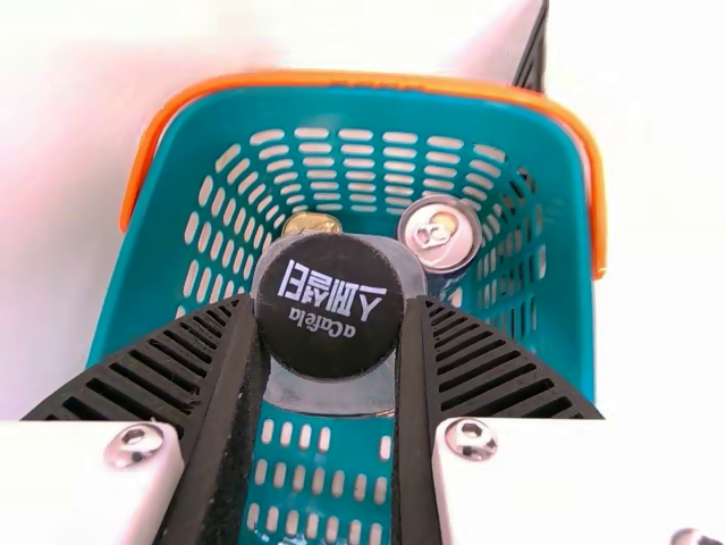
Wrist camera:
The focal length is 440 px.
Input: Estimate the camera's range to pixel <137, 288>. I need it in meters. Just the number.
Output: 0.256
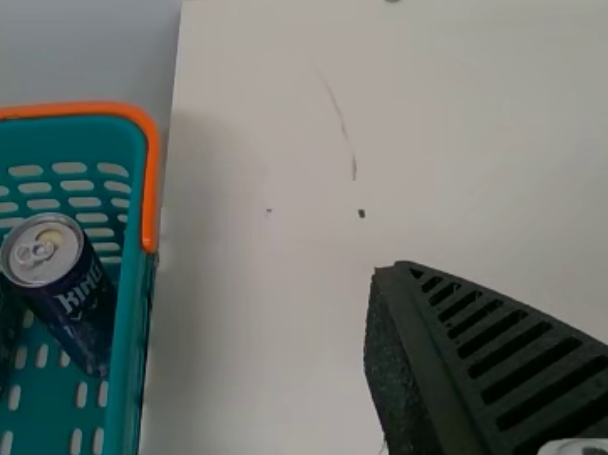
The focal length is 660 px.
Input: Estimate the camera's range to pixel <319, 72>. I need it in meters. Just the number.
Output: 0.483
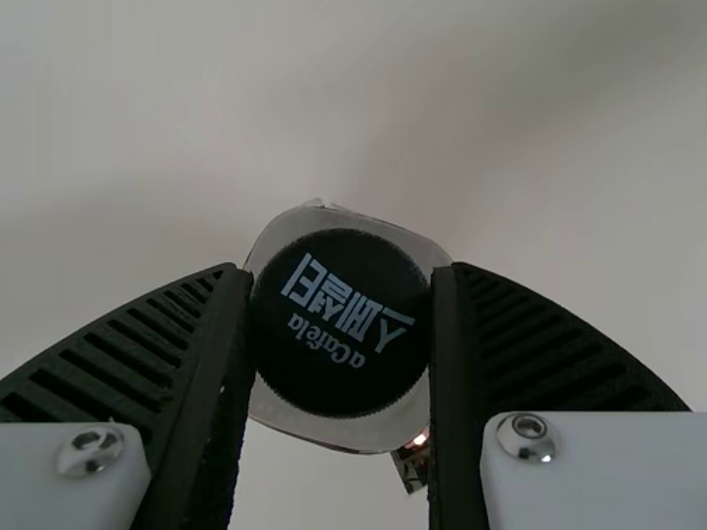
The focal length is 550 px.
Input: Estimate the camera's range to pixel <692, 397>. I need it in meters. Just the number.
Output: 0.296
